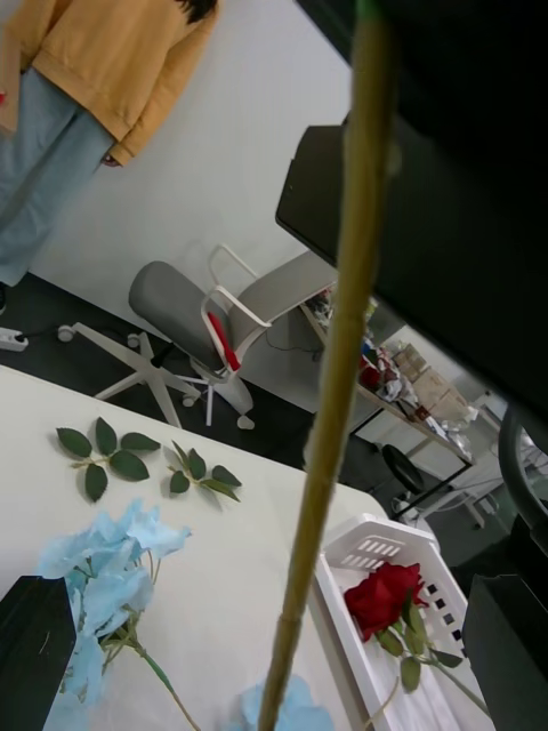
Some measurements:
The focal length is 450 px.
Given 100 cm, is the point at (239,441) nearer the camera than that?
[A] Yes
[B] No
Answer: [B]
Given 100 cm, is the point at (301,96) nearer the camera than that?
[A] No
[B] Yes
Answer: [A]
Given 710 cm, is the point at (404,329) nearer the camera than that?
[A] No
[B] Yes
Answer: [B]
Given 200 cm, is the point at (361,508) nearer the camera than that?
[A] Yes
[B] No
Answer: [A]
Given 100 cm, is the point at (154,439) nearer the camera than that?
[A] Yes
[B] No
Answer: [A]
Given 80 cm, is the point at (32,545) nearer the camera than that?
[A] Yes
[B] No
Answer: [A]
